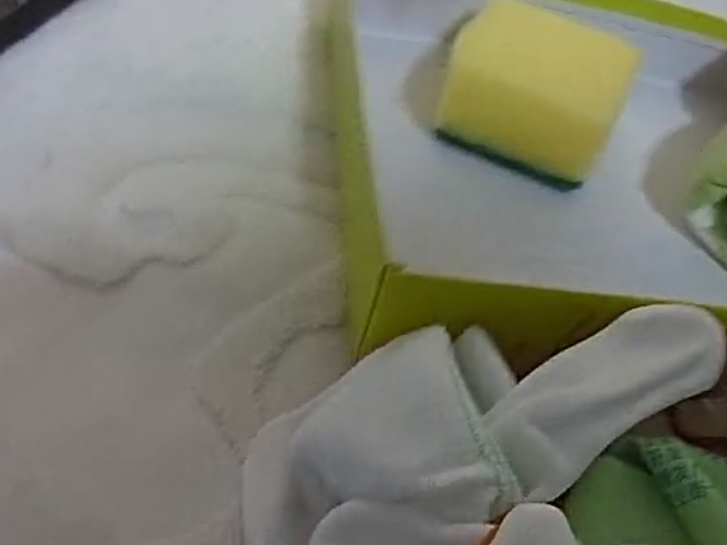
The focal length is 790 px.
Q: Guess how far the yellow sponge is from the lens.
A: around 7.9 in
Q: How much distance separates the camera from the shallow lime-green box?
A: around 7.8 in
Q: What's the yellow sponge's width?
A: around 1.9 in
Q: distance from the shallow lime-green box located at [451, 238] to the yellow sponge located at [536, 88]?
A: around 1.9 in
